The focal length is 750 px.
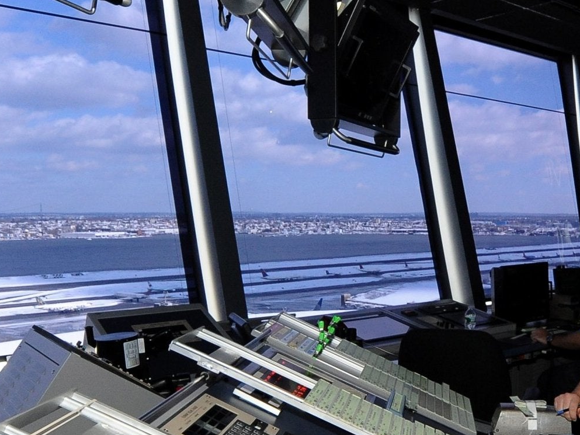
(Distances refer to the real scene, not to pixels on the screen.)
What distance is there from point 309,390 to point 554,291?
4.82m

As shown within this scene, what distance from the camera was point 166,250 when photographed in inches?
184

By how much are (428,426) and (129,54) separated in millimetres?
3364

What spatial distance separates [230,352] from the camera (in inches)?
71.7

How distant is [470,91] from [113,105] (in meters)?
3.31

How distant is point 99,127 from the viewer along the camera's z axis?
463 centimetres

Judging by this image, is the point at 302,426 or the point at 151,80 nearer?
the point at 302,426

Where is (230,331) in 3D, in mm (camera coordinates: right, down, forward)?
(-197, 387, 2509)

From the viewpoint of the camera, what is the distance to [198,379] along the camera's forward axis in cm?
160

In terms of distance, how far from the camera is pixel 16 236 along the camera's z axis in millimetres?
4528

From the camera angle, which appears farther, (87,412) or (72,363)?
(72,363)

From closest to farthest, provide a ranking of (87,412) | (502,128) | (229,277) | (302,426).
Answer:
(87,412)
(302,426)
(229,277)
(502,128)

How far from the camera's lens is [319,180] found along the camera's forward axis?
5.51m

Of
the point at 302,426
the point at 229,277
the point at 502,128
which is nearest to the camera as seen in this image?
the point at 302,426

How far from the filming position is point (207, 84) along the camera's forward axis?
467 centimetres

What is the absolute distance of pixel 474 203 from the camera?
21.2ft

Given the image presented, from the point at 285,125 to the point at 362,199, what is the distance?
1205 mm

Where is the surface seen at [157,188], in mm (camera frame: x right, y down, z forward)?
(-784, -156, 4668)

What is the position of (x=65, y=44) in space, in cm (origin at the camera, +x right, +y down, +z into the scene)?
(-127, -97, 458)

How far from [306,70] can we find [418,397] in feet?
3.92

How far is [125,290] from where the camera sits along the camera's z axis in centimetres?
472

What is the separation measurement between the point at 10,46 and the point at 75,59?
13.6 inches

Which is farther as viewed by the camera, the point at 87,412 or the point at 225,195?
the point at 225,195
